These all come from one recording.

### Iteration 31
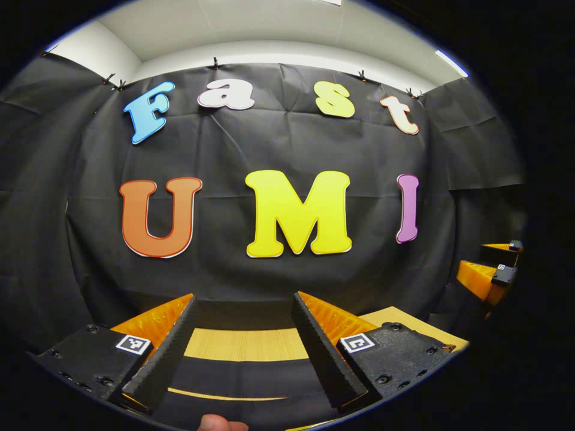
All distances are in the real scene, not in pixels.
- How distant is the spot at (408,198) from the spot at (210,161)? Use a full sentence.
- The vector from the spot at (210,161) to the spot at (408,198) has a length of 69.9 cm.

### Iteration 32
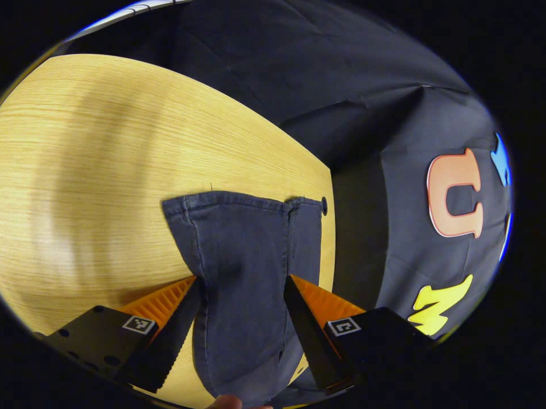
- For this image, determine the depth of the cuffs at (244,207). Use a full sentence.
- The photo places the cuffs at (244,207) at a depth of 20.2 cm.
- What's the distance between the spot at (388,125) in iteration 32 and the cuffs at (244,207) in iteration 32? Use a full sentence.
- As the crow flies, the spot at (388,125) in iteration 32 to the cuffs at (244,207) in iteration 32 is 68.6 cm.
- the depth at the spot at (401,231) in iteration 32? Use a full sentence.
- The range from the camera to the spot at (401,231) in iteration 32 is 43.9 cm.
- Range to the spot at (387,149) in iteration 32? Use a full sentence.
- Looking through the camera, the spot at (387,149) in iteration 32 is about 47.7 cm away.
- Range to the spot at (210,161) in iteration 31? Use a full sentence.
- Seen from the camera, the spot at (210,161) in iteration 31 lies at a depth of 53.3 cm.
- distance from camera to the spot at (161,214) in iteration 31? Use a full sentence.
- The camera's distance to the spot at (161,214) in iteration 31 comes out to 49.1 cm.
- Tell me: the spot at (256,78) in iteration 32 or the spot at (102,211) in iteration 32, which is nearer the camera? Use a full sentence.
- Checking the spot at (256,78) in iteration 32 against the spot at (102,211) in iteration 32, the one with less depth is the spot at (102,211) in iteration 32.
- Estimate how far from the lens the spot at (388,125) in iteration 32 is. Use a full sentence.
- The estimated depth of the spot at (388,125) in iteration 32 from the camera is 53.4 cm.
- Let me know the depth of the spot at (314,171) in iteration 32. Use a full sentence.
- The photo places the spot at (314,171) in iteration 32 at a depth of 45.0 cm.
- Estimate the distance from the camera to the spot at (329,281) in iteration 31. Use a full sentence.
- The range from the camera to the spot at (329,281) in iteration 31 is 59.1 cm.
